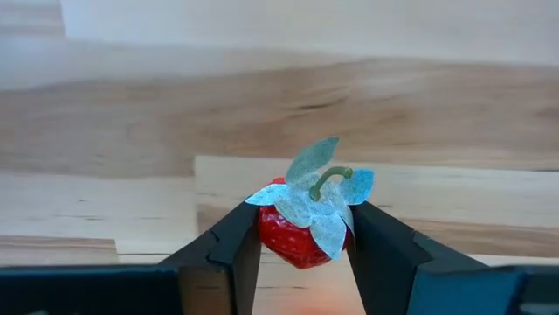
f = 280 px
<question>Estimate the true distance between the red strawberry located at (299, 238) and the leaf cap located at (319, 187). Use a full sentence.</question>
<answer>The vector from the red strawberry located at (299, 238) to the leaf cap located at (319, 187) has a length of 1.7cm.</answer>
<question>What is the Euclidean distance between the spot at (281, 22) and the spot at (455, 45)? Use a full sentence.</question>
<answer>The 3D distance between the spot at (281, 22) and the spot at (455, 45) comes to 6.7cm.</answer>
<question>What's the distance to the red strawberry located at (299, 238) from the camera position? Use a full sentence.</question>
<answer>From where the picture was taken, the red strawberry located at (299, 238) is about 8.3cm away.</answer>
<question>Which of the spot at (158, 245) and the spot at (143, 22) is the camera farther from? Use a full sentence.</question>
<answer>Depth comparison of the spot at (158, 245) and the spot at (143, 22): the farther is the spot at (158, 245).</answer>
